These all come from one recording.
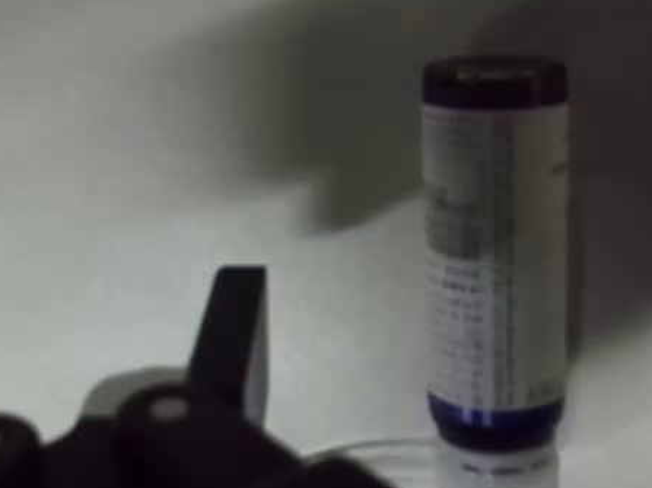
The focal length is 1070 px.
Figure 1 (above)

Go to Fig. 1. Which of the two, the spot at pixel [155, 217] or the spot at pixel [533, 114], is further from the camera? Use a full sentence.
Comparing how far the spot at pixel [155, 217] and the spot at pixel [533, 114] are from the camera, the farther is the spot at pixel [155, 217].
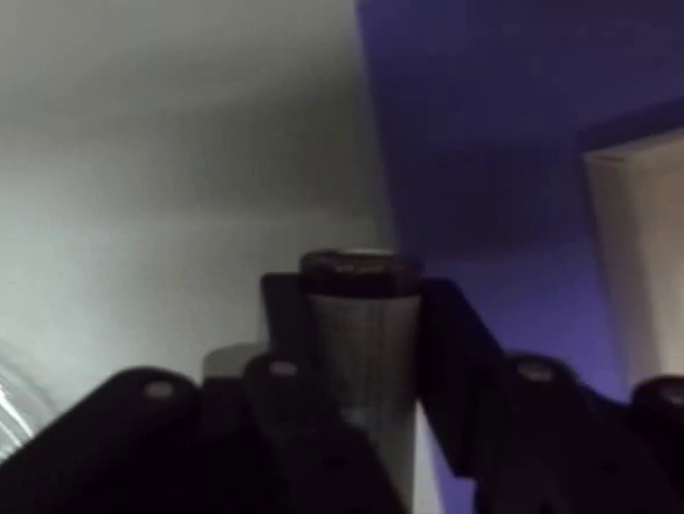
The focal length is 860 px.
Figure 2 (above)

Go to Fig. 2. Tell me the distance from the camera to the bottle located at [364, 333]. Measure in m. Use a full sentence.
The camera is separated from the bottle located at [364, 333] by 0.159 metres.
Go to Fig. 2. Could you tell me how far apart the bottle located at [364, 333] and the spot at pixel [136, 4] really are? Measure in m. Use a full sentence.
The spot at pixel [136, 4] lies at a distance from the bottle located at [364, 333] of about 0.116 metres.
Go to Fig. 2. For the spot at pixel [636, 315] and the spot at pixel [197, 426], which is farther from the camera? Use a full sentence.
Given the spot at pixel [636, 315] and the spot at pixel [197, 426], the farther one from the lens is the spot at pixel [636, 315].
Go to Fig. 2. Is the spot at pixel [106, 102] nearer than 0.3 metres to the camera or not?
Yep
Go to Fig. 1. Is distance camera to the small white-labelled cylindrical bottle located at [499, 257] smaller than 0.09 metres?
Nope
